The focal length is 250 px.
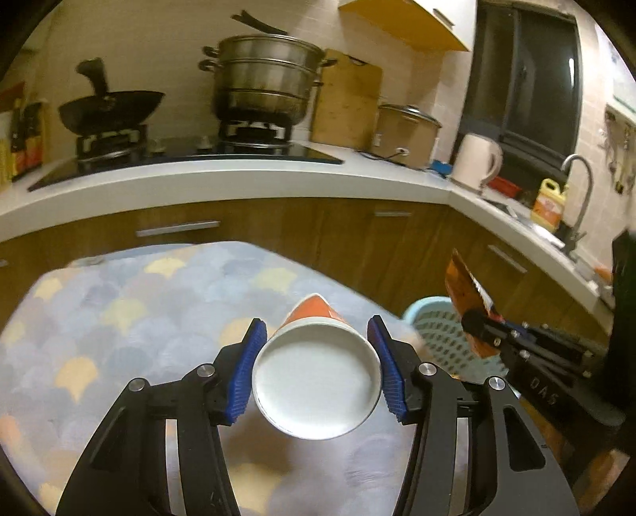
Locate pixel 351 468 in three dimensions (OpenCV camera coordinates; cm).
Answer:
(2.7, 16.3, 14.3)

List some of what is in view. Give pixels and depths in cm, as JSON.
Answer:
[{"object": "desk", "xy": [119, 317], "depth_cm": 19.6}]

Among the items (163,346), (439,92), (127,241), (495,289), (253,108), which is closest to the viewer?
(163,346)

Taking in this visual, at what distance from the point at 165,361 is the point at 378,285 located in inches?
27.08

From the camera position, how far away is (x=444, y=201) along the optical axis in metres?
0.69

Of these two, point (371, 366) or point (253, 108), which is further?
point (253, 108)

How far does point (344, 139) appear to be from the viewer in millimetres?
992

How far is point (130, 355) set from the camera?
0.17 m

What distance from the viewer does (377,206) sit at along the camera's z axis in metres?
0.57

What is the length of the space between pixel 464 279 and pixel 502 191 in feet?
3.80

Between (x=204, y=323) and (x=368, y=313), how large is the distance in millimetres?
193

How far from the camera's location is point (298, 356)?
86mm

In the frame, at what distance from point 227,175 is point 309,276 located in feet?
0.68

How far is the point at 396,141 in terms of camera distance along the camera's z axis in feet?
2.61

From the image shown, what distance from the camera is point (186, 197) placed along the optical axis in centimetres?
33.3

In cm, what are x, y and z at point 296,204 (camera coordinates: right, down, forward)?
(-4.0, -11.3, 45.7)

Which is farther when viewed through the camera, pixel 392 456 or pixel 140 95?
pixel 140 95

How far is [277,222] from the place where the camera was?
1.507 ft
